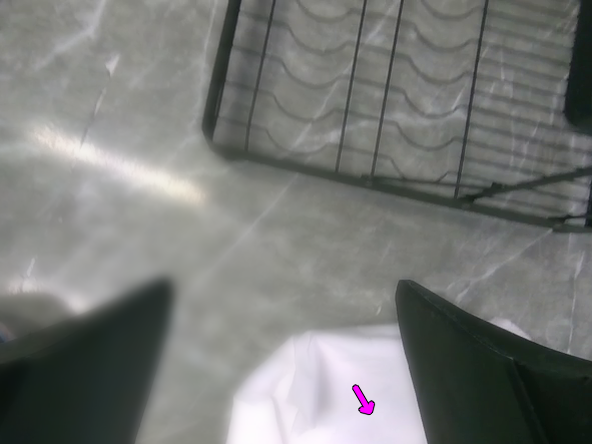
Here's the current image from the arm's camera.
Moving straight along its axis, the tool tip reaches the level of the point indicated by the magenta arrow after 0.04m.
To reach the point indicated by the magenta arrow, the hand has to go right.
